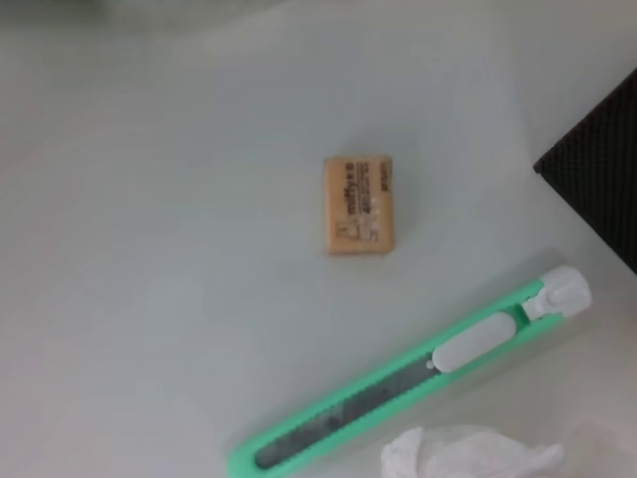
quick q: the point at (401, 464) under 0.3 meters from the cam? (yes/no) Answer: Yes
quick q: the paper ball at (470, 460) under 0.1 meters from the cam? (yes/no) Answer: No
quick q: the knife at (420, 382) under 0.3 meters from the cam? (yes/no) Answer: Yes
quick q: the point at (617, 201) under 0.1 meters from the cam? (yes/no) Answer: No
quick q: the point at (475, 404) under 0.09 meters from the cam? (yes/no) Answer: No
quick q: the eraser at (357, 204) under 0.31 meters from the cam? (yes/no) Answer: Yes
